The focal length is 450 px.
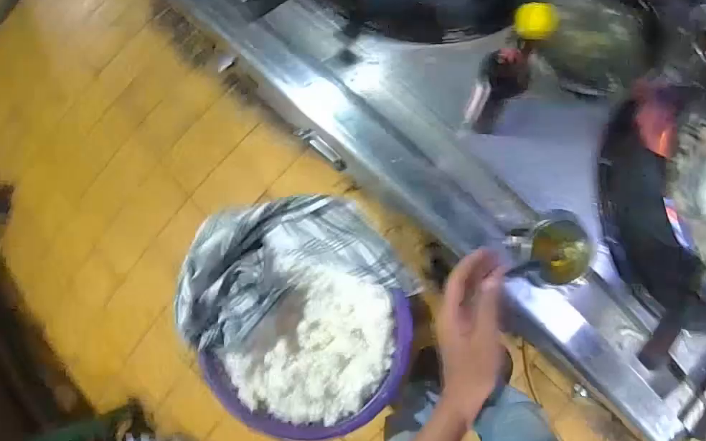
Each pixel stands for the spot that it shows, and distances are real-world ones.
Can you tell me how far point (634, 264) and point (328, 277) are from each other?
511mm

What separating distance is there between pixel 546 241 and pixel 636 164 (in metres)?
0.206

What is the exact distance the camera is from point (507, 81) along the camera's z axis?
548 mm

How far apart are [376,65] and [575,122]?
35.1cm

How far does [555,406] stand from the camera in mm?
1228

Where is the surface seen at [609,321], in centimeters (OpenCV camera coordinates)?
(43.8, 16.8, 65.7)

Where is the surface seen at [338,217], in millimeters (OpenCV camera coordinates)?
(-23, -5, 729)

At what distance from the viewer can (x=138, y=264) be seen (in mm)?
1362

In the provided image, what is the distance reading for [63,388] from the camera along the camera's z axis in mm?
1218

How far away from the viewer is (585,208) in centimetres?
64.2

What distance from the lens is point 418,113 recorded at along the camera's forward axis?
0.733 meters

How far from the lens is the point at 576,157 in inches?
25.78

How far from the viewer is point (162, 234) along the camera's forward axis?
4.424 feet

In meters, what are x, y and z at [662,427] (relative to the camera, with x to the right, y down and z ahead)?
(0.496, 0.331, 0.532)

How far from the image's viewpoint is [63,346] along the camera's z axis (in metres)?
1.499
